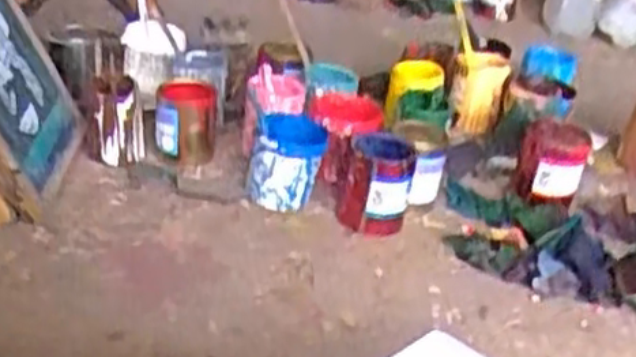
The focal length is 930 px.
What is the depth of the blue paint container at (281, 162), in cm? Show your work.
Edges: (296, 114), (277, 212)
True size ≈ 16.8 cm
Apparent size = √((296 - 277)² + (212 - 114)²) = 100 px
Depth = focal length · true size / apparent size = 930 · 16.8 / 100 = 156.2 cm
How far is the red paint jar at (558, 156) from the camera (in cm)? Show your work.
Edges: (563, 121), (543, 203)
True size ≈ 14.8 cm
Apparent size = √((563 - 543)² + (203 - 121)²) = 84 px
Depth = focal length · true size / apparent size = 930 · 14.8 / 84 = 163.9 cm
